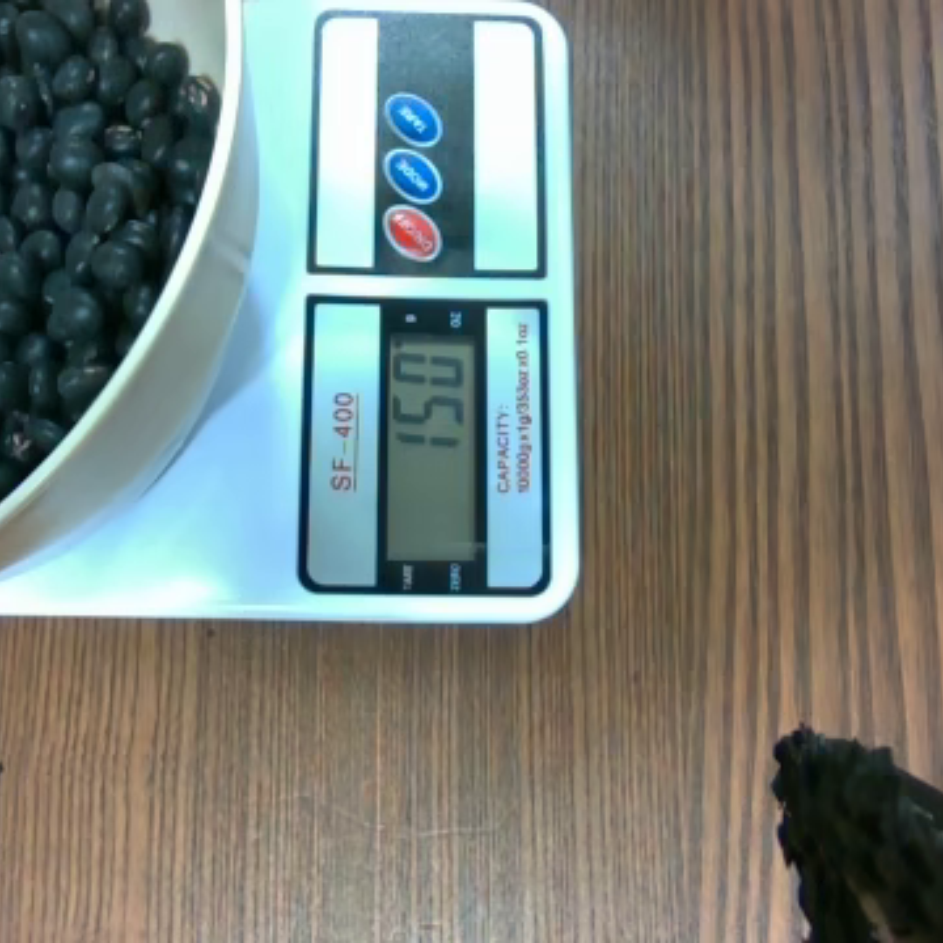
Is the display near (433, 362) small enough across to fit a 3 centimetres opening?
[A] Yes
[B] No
[A]
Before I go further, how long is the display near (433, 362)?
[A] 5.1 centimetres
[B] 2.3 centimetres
[A]
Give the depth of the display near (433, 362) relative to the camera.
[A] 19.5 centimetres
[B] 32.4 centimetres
[A]
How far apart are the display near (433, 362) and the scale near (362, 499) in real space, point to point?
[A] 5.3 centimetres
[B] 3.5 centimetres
[B]
